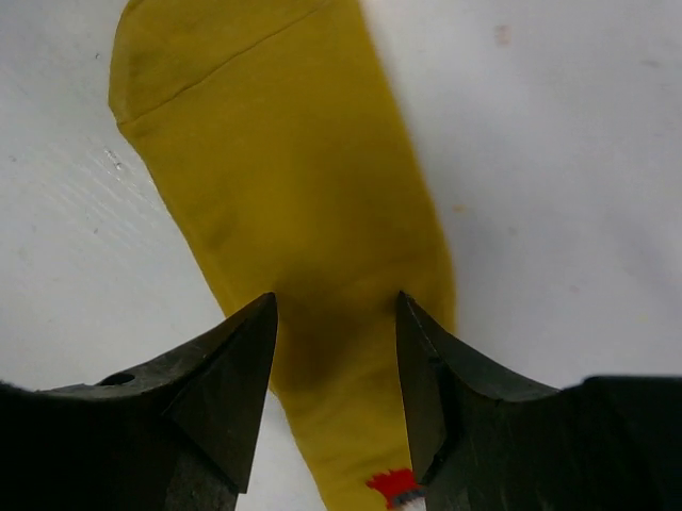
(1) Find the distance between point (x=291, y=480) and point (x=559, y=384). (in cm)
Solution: Approx. 13.2cm.
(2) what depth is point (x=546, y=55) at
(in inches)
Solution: Approx. 5.1in.
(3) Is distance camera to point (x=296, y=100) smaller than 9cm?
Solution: Nope.
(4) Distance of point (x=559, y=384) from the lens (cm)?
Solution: Approx. 17.7cm.
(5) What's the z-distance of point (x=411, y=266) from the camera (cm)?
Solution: Approx. 15.1cm.
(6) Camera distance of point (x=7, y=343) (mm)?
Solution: Approx. 173mm.
